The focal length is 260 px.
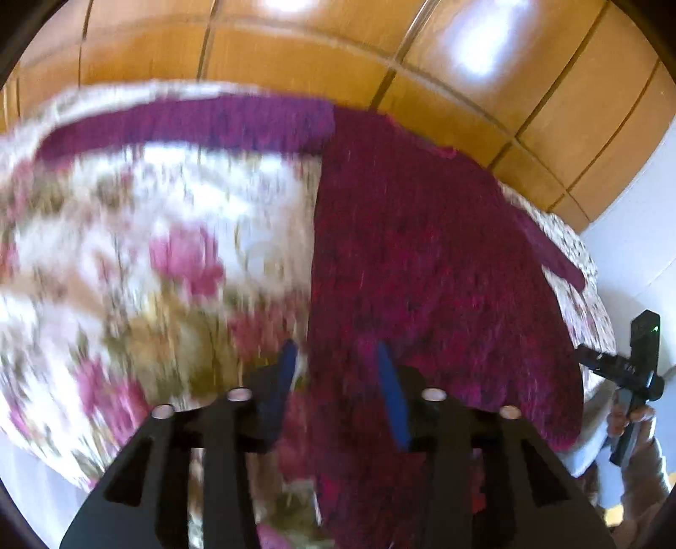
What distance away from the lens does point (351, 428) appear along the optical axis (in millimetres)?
136

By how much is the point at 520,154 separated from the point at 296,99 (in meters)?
0.653

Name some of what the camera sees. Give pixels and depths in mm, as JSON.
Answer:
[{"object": "bed", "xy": [127, 237], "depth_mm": 153}]

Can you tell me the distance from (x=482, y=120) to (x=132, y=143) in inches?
28.40

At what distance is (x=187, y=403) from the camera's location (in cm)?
11.6

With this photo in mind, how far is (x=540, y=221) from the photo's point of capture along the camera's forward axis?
0.658m

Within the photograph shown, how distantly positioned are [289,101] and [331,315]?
336 millimetres

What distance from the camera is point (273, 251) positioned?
0.203 m

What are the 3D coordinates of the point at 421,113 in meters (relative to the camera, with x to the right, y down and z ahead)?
(0.197, -0.400, 0.495)

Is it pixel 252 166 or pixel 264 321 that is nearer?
pixel 264 321

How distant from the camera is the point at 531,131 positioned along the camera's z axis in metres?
0.485

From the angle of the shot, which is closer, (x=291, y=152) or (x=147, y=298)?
(x=147, y=298)

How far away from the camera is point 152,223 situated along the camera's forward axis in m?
0.170

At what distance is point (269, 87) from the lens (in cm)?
42.6

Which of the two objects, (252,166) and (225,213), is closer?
(225,213)

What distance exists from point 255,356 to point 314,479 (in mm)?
82

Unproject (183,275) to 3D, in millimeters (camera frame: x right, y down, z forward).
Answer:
(-106, -6, 159)

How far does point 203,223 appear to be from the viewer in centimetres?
19.1
